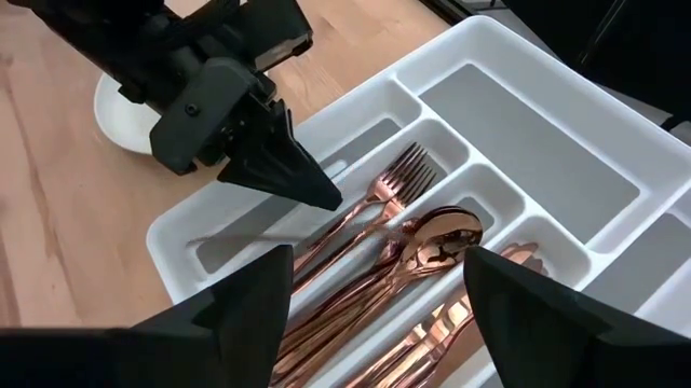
If you slide a sheet of paper up over the printed photo from its bottom edge, which of the fork at pixel 387,184 or the handle at pixel 303,260 gets hidden first? the handle
Starting from the centre of the picture, which direction leads toward the white divided tray at pixel 567,171, left or right? right
